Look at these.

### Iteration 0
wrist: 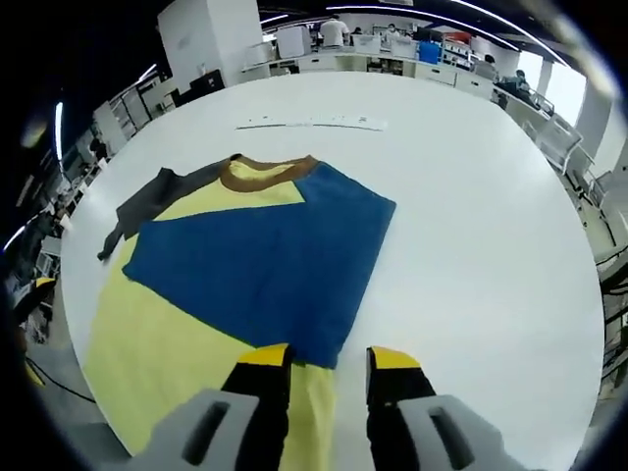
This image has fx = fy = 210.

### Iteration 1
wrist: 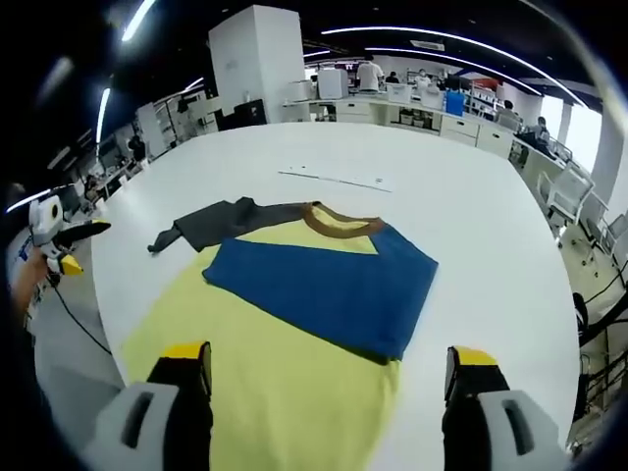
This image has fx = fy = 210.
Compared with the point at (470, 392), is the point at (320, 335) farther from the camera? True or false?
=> True
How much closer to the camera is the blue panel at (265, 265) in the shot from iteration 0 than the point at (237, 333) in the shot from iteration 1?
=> 5.2 centimetres
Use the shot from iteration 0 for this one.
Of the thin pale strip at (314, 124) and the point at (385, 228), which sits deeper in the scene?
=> The thin pale strip at (314, 124)
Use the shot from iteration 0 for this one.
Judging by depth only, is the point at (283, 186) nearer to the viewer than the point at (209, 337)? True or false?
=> False
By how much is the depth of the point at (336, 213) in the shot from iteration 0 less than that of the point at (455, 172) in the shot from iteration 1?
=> 27.1 centimetres
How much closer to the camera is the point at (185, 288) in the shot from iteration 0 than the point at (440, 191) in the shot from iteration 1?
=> 23.2 centimetres
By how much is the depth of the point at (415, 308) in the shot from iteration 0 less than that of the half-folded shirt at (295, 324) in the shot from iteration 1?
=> 8.3 centimetres
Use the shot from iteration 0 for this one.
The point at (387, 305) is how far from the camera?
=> Approx. 13.8 centimetres
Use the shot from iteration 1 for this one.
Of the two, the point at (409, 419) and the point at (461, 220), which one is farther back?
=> The point at (461, 220)
